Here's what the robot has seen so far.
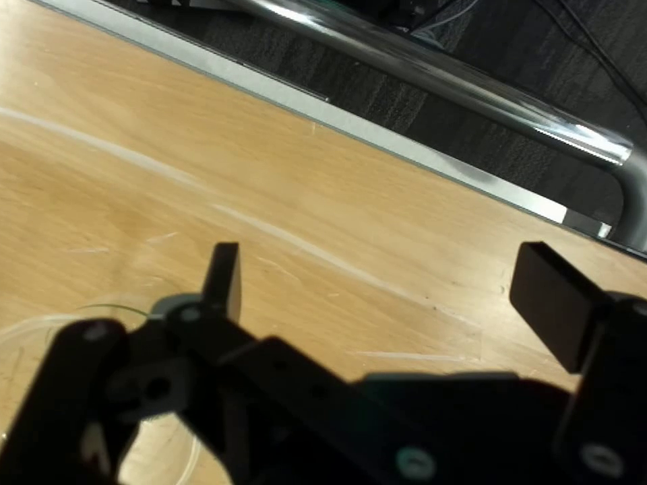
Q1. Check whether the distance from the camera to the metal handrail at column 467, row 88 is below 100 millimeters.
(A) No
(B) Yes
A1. A

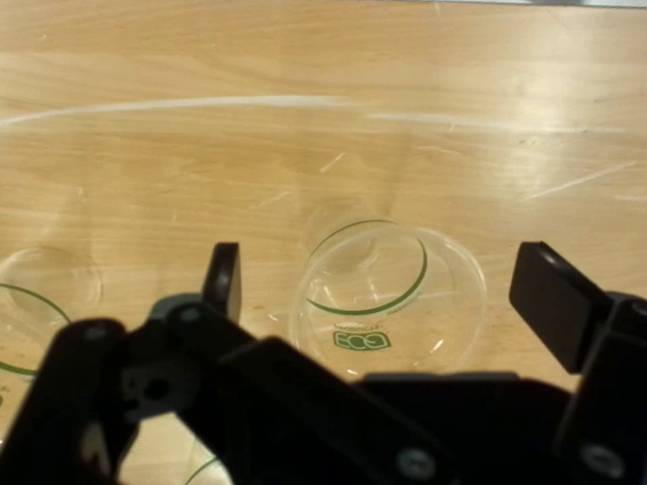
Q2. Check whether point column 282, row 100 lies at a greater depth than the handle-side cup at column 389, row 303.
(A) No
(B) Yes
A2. A

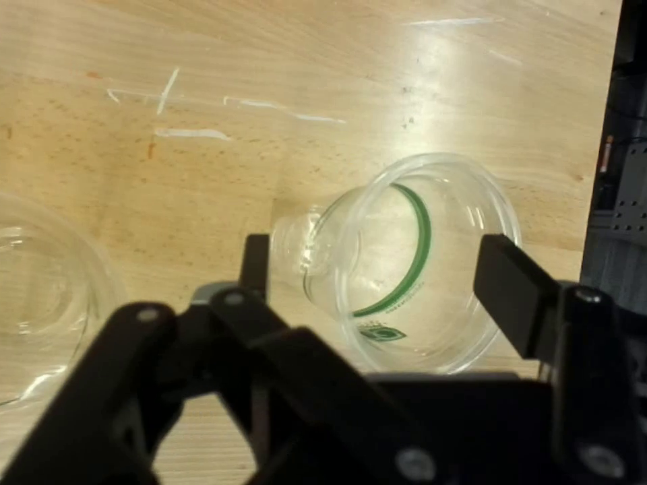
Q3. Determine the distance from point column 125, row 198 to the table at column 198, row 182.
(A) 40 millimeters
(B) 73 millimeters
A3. A

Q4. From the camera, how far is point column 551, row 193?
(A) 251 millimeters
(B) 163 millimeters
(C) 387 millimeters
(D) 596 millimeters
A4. C

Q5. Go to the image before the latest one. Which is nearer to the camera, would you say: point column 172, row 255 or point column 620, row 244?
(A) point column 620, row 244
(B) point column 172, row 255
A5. B

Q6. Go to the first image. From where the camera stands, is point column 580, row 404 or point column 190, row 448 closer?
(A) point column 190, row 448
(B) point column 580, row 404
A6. B

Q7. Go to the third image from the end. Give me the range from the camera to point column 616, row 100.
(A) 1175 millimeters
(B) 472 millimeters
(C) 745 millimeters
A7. A

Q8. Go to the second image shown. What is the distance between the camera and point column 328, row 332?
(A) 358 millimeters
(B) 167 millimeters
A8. A

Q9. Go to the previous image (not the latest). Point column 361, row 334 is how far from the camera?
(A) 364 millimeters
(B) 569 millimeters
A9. A

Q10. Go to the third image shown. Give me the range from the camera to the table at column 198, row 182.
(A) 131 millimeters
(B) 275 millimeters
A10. B

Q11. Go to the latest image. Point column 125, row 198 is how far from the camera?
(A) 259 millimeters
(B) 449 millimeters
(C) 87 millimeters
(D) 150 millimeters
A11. A

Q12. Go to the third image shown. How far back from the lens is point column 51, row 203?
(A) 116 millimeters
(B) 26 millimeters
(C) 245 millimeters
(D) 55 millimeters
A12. C

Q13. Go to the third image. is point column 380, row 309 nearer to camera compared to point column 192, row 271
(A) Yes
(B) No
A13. B

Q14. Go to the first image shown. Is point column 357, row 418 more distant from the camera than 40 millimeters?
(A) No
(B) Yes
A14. B

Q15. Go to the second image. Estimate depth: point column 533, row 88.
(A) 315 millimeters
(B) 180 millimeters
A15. A

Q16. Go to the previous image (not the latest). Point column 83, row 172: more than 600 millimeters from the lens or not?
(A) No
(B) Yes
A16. A

